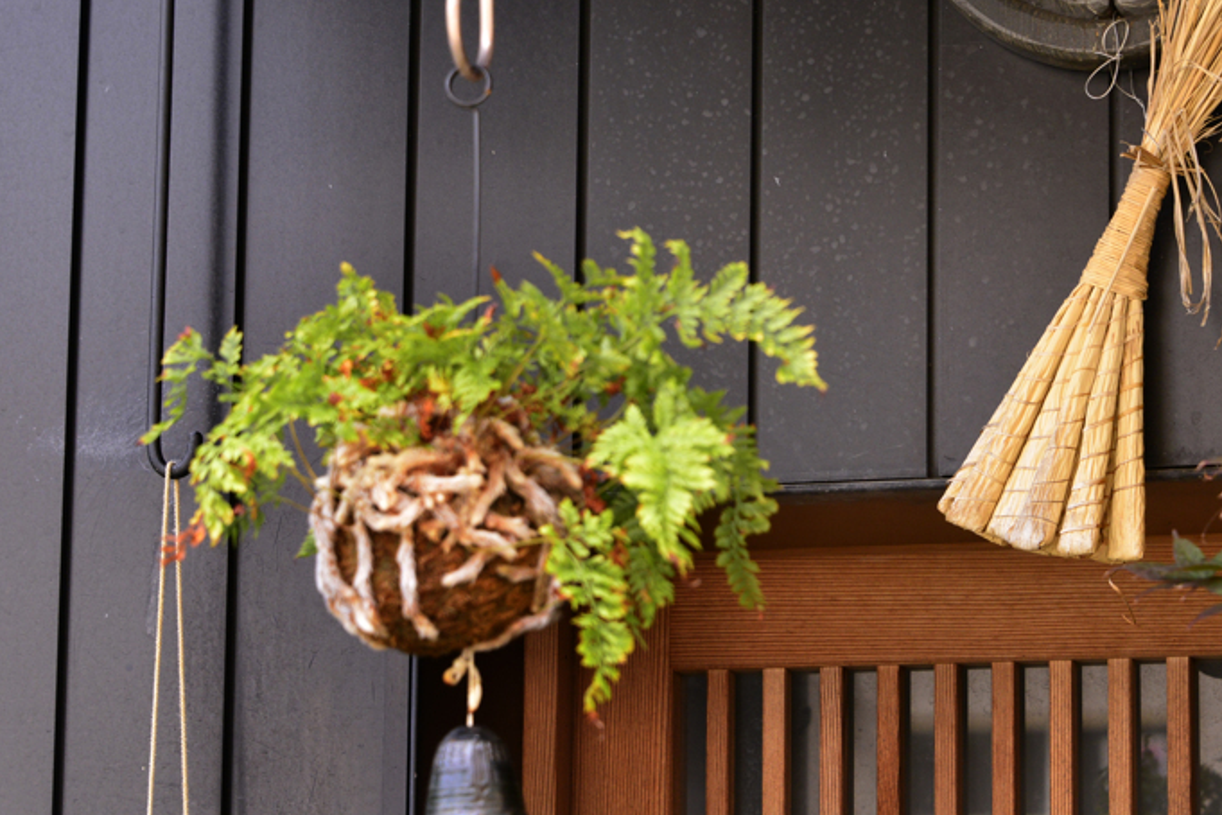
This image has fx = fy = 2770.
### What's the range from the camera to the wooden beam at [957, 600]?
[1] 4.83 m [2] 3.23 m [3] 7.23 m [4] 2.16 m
[4] 2.16 m

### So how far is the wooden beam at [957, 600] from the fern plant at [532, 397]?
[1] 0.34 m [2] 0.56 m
[2] 0.56 m

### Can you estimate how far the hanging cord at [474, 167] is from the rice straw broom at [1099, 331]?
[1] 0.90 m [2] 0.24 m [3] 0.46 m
[3] 0.46 m

